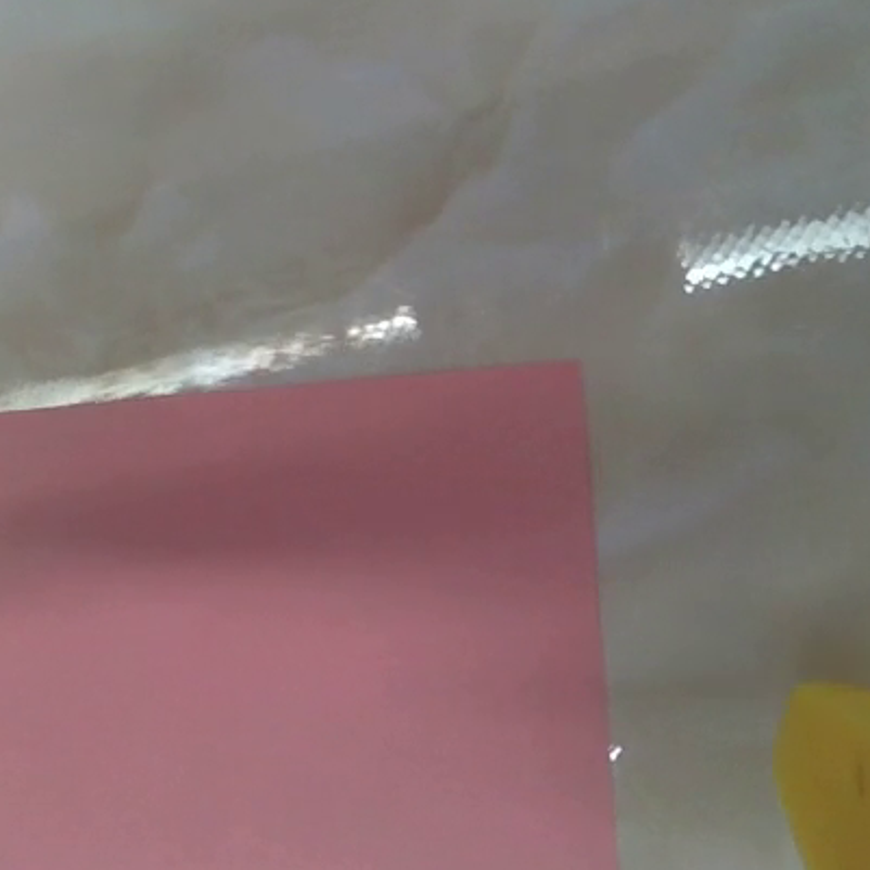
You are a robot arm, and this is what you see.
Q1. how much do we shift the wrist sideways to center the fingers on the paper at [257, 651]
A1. Left by 1.4 centimetres.

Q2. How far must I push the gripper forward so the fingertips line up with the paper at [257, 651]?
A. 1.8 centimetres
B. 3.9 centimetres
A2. A

